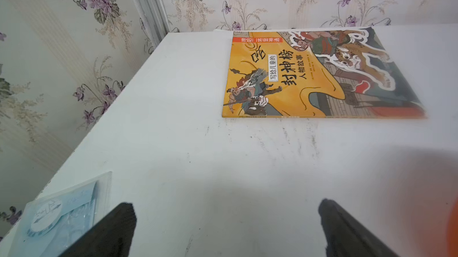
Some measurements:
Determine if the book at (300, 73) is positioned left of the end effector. no
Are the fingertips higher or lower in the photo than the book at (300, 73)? Lower.
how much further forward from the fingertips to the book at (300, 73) Approximately 0.201 meters.
